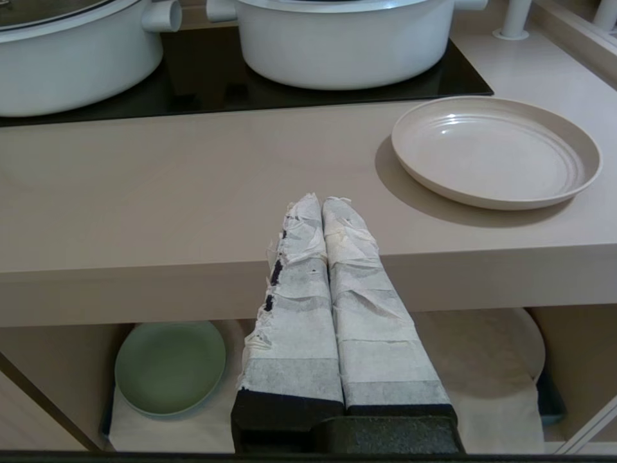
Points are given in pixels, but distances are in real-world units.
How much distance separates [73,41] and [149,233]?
319 mm

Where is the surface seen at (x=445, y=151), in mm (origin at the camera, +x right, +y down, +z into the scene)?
(153, -90, 478)

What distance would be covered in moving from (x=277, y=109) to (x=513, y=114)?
291mm

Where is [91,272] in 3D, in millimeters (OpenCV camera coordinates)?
(-197, 37, 369)

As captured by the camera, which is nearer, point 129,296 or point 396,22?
point 129,296

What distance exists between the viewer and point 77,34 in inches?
20.62

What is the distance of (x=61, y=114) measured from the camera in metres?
0.58

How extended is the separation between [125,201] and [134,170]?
57mm

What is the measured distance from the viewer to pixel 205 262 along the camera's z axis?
36.7 cm

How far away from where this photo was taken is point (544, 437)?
720 millimetres

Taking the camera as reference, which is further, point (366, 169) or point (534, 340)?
point (534, 340)

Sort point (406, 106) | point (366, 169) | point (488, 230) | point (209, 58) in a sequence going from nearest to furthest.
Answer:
1. point (488, 230)
2. point (366, 169)
3. point (406, 106)
4. point (209, 58)

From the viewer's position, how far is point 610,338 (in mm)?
602

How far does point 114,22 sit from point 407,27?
0.39 metres

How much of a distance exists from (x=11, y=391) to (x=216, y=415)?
312 millimetres

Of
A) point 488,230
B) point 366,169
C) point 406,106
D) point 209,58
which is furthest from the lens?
point 209,58

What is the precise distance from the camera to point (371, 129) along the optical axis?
51.7 centimetres

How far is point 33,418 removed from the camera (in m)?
0.56

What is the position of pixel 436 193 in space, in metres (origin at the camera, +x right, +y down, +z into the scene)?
(0.127, -0.038, 0.425)

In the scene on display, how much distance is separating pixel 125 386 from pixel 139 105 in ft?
1.57

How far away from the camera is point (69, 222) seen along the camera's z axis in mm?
413

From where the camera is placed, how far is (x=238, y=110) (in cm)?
56.5
